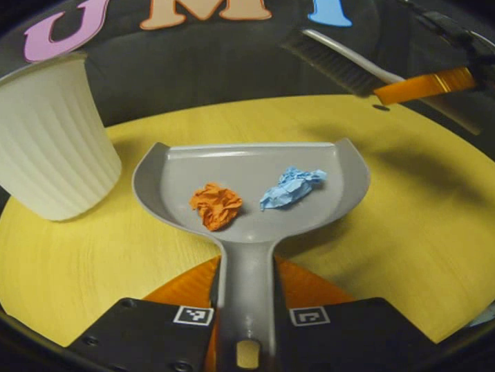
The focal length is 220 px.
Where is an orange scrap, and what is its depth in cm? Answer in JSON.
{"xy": [214, 201], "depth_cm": 17.3}
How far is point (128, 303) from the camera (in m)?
0.07
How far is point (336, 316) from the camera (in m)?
0.06
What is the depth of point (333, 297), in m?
0.08
